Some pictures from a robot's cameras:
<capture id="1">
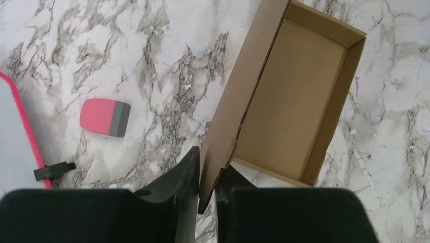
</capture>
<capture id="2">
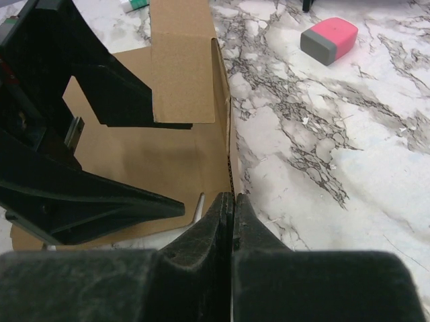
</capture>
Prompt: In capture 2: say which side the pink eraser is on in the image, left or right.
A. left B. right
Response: B

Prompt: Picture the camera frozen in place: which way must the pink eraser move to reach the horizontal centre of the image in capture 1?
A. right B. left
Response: A

